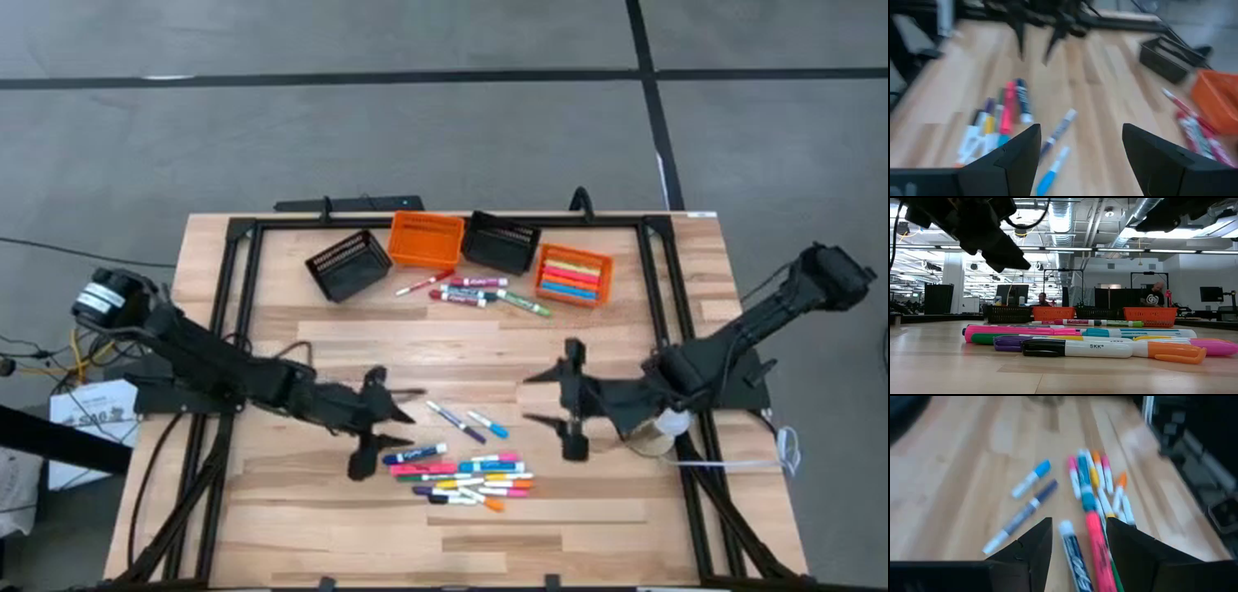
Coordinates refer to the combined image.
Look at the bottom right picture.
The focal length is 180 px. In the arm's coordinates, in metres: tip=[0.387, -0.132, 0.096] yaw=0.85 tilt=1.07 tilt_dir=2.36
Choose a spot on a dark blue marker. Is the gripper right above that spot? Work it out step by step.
Dark blue marker: pixel (1074, 556)
Where the gripper would land: (1063, 578)
Error right in the image: about 0.010 m
Error up in the image: about 0.018 m
Image right, in the arm's axes = (cos(yaw), sin(yaw)) = (cos(0.85), sin(0.85)) = (0.660, 0.751)
Image up, in the arm's axes = (-sin(yaw), cos(yaw)) = (-0.751, 0.660)
Move = error right * image right + error up * image up = 0.010 * (0.660, 0.751) + 0.018 * (-0.751, 0.660) = (-0.007, 0.019) m
Goal = tip + move = (0.387, -0.132) + (-0.007, 0.019) = (0.380, -0.113) m
Distance to move = sqrt((-0.007)^2 + 0.019^2) = 0.02025 m
Lined up (within 0.02 m)? 0.02025 >= 0.02, so no
